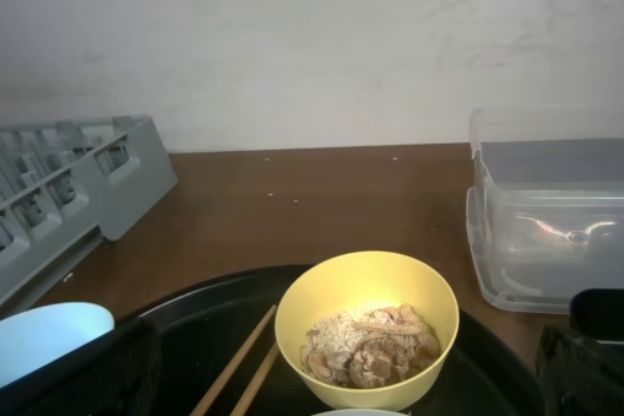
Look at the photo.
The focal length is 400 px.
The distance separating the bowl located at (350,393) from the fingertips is 15.0 cm.
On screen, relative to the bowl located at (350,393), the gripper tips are higher.
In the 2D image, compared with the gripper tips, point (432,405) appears lower.
